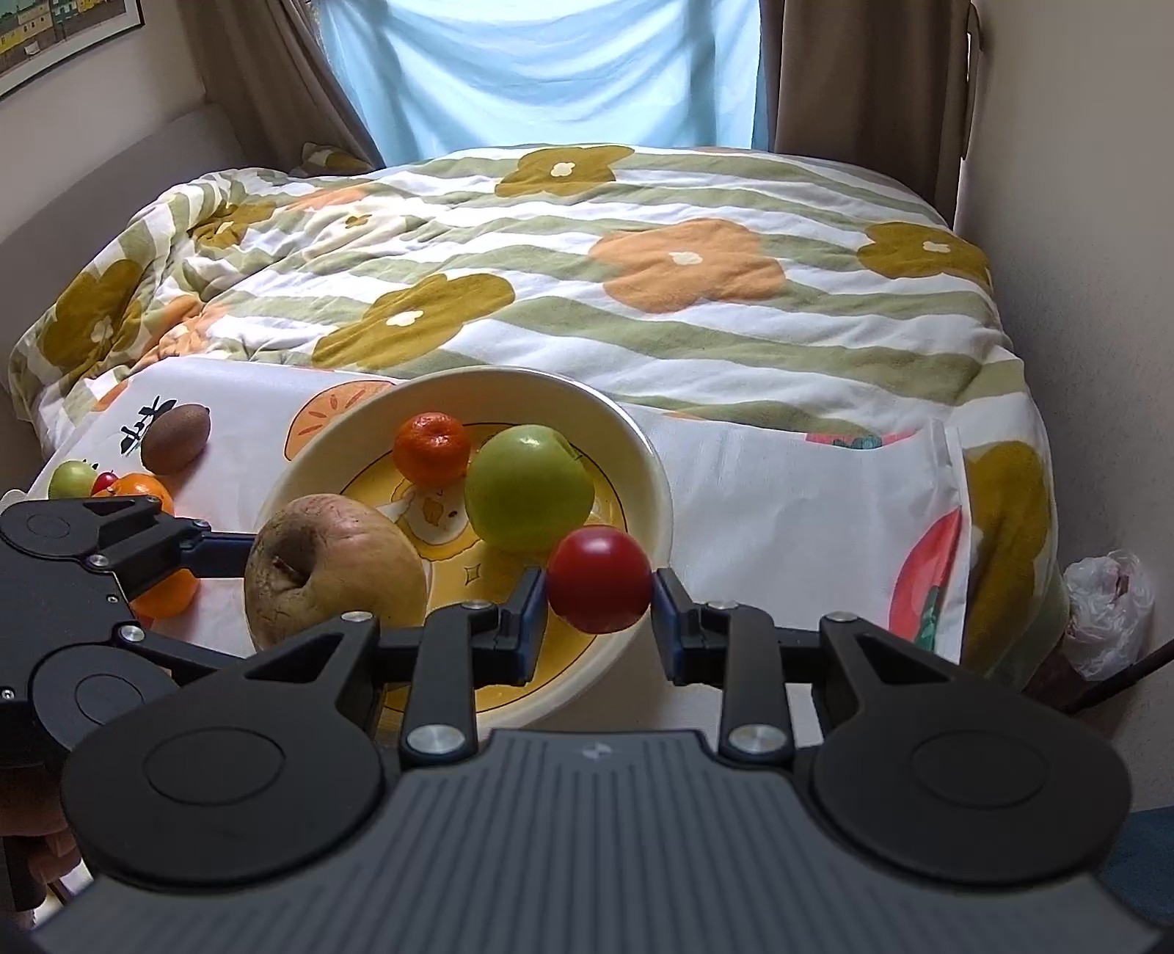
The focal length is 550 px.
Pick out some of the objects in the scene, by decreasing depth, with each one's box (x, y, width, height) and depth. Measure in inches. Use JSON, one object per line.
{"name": "brown curtain", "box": [180, 0, 203, 170], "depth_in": 46.0}
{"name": "brown curtain", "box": [760, 0, 220, 223], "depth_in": 36.3}
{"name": "floral striped blanket", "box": [10, 145, 1045, 527], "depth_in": 27.2}
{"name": "brown kiwi", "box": [140, 404, 71, 72], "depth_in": 12.0}
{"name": "yellow plate", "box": [261, 368, 410, 369], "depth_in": 11.0}
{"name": "orange fruit", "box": [392, 412, 79, 76], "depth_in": 10.0}
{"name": "orange fruit", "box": [95, 473, 80, 42], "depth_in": 9.8}
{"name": "orange fruit", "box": [130, 569, 70, 50], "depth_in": 8.6}
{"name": "green apple", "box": [464, 425, 130, 128], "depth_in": 8.4}

